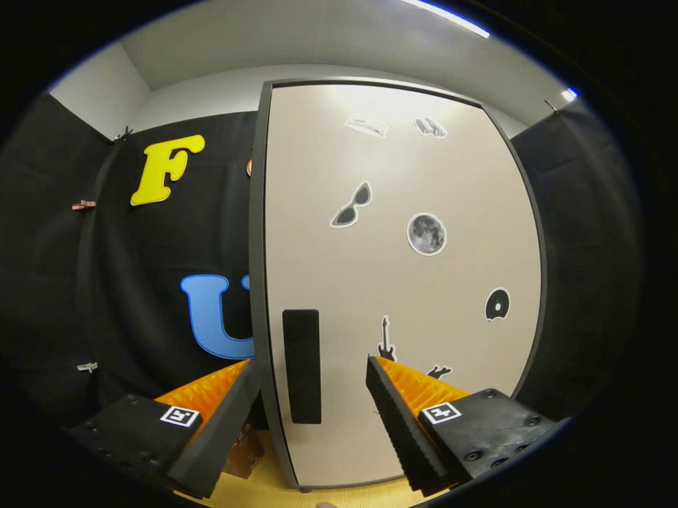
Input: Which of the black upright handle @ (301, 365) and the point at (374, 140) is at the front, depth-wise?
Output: the black upright handle @ (301, 365)
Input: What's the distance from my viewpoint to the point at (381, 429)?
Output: 19.3 centimeters
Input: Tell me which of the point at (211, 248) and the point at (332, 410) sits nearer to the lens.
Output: the point at (332, 410)
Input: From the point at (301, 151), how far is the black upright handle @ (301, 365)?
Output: 24.9 centimeters
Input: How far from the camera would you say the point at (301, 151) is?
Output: 22.6 centimeters
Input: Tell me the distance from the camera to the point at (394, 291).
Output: 21.3 centimeters
